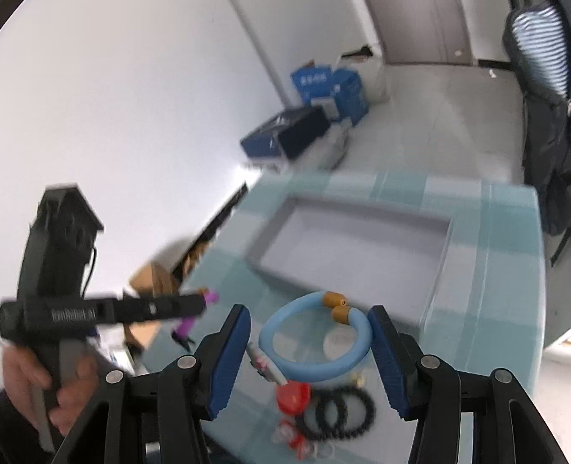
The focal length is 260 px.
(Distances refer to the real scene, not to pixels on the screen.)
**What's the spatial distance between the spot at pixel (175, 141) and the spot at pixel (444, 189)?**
39.1 inches

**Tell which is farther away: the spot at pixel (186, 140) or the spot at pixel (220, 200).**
the spot at pixel (220, 200)

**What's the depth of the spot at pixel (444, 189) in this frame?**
10.2 inches

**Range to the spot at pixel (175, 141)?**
37.6 inches

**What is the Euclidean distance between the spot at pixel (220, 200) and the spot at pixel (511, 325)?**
45.5 inches

